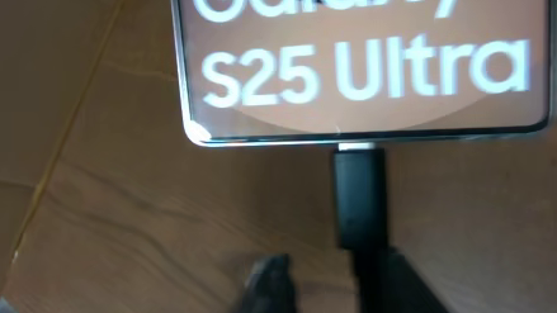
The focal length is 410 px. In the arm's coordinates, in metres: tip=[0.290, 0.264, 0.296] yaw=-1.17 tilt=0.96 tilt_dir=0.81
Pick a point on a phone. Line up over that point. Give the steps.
Phone: pixel (367, 15)
Spot straight below the gripper: (506, 310)
Error right in the image ≈ 0.026 m (measured in the arm's xy plane; from this camera angle, the point appears left of the landing spot)
Error up in the image ≈ 0.049 m
Image right, in the arm's axes = (cos(yaw), sin(yaw)) = (cos(-1.17), sin(-1.17)) = (0.390, -0.921)
Image up, in the arm's axes = (-sin(yaw), cos(yaw)) = (0.921, 0.390)
Move = error right × image right + error up × image up = 0.026 × (0.390, -0.921) + 0.049 × (0.921, 0.390) = (0.055, -0.005) m
New position = tip + move = (0.290, 0.264) + (0.055, -0.005) = (0.345, 0.259) m
Length of the move = √(0.055² + (-0.005)²) = 0.055 m
Lined up already (within 0.02 m)? 0.055 ≥ 0.02, so no
